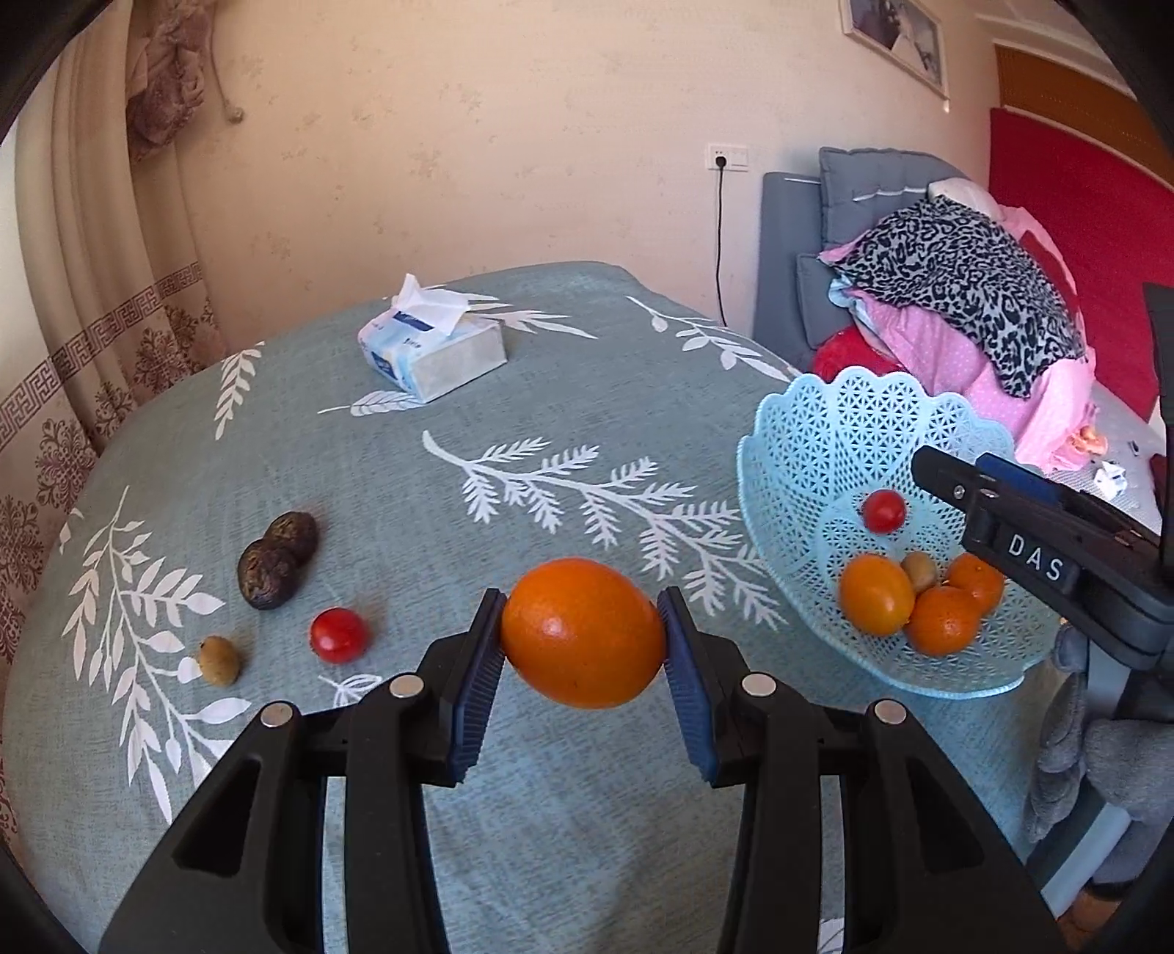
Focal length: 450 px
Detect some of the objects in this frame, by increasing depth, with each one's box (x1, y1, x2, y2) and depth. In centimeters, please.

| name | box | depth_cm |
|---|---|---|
| small brown nut | [197, 636, 241, 688] | 16.9 |
| small brown nut | [901, 551, 938, 595] | 18.2 |
| red cherry tomato | [310, 608, 370, 664] | 18.6 |
| red cherry tomato | [861, 489, 906, 534] | 21.7 |
| small brown nut | [263, 511, 319, 567] | 23.8 |
| light blue plastic basket | [737, 368, 1059, 699] | 25.9 |
| tissue pack | [358, 307, 506, 402] | 34.3 |
| gray cushion | [820, 148, 967, 249] | 107.7 |
| gray cushion | [796, 254, 851, 349] | 129.9 |

